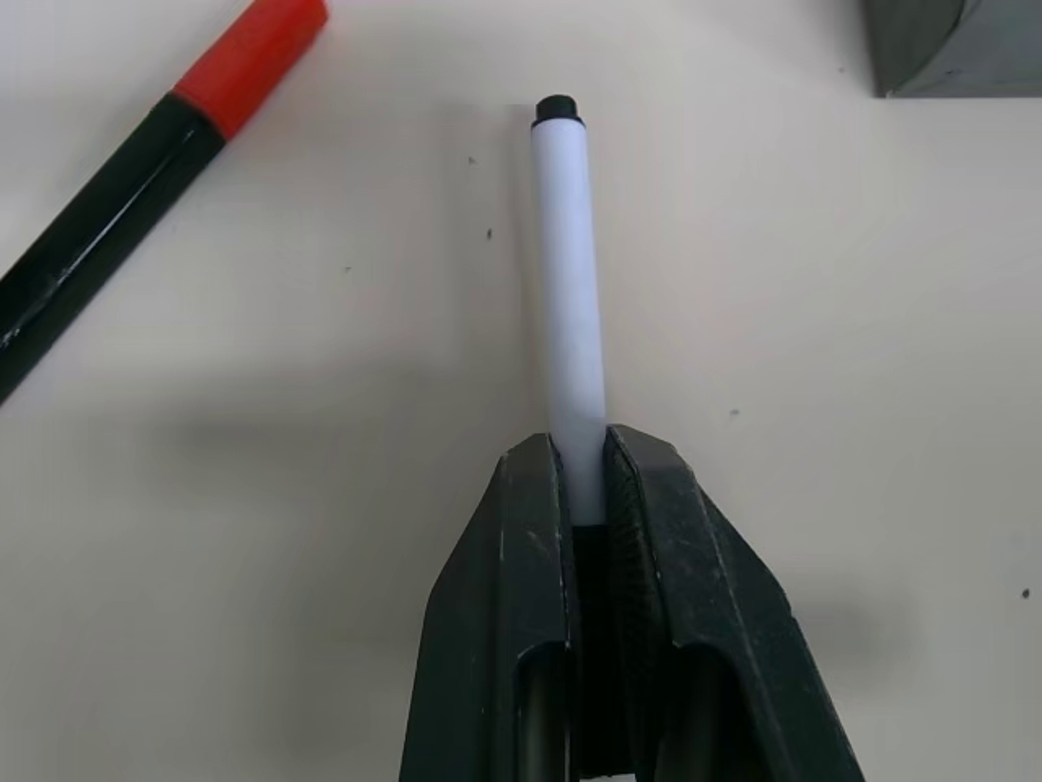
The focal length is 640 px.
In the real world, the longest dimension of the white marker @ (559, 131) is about 6.6 cm.
